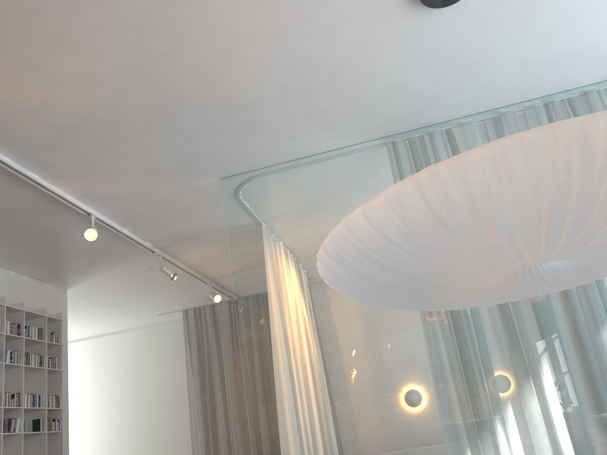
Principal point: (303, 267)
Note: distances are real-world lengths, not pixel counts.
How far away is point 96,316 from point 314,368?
163 inches

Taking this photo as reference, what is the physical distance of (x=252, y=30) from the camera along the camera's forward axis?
2.33 meters

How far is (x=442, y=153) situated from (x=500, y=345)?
1.21 m

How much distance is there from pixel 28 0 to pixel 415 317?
2370mm

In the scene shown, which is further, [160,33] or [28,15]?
[160,33]

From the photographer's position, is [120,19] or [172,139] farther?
[172,139]

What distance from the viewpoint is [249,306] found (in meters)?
3.26

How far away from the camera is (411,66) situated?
2.73 m

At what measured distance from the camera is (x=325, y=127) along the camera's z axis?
10.4ft

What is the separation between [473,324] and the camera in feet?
9.61

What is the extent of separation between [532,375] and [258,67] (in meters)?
2.13

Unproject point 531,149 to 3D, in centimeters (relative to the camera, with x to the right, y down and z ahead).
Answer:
(52, -27, 120)

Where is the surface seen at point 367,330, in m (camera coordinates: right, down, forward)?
(0.37, 0.37, 3.05)

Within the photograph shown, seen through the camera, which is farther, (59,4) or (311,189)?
(311,189)

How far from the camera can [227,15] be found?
2.23 metres

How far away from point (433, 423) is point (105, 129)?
2.39 metres

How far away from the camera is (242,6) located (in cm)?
219

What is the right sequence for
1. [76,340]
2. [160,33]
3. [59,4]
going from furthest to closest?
[76,340]
[160,33]
[59,4]

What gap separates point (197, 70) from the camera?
8.26 feet

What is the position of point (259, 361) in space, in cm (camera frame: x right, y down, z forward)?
(-27, 57, 315)

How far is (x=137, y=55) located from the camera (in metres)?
2.37

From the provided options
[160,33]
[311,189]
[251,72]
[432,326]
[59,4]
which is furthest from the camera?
[311,189]

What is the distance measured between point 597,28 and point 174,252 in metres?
3.52
